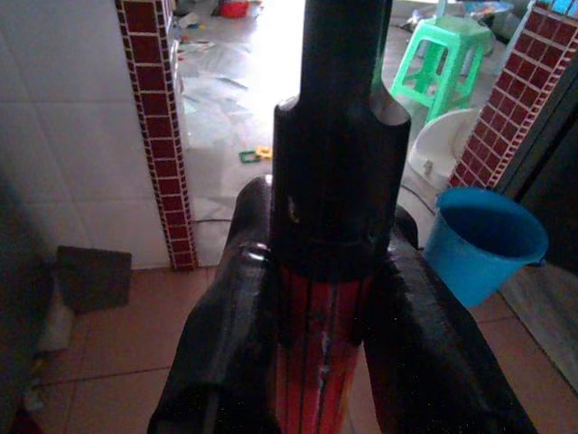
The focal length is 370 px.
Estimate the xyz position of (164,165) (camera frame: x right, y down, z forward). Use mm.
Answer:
(-272, -107, 780)

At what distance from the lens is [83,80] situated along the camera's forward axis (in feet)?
2.13

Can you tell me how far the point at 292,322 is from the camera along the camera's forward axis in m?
0.08

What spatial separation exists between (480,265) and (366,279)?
35.47 inches

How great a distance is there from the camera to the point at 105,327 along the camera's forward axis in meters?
0.86

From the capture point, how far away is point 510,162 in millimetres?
1036

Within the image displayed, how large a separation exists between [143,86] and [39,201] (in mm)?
376

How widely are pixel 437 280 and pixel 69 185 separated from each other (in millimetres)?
886

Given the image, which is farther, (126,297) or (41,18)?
(126,297)

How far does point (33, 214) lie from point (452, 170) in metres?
1.28

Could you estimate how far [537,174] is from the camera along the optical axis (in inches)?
41.78

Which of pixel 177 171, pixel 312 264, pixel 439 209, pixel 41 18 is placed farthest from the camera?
pixel 439 209

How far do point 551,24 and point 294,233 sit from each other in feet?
3.67

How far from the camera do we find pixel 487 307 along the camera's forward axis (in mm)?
1011

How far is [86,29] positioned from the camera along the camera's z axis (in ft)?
1.96

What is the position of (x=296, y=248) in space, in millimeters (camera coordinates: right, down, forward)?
(1, 6, 66)

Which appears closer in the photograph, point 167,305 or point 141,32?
point 141,32

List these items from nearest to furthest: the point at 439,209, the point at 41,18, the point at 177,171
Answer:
the point at 41,18 < the point at 177,171 < the point at 439,209

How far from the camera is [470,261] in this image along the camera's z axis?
867mm

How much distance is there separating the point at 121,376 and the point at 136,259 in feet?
0.95

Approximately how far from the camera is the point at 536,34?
91.5 cm

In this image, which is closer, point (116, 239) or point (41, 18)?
point (41, 18)

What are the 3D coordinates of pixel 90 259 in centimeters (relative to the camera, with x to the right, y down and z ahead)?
(-49.9, 11.0, 90.4)
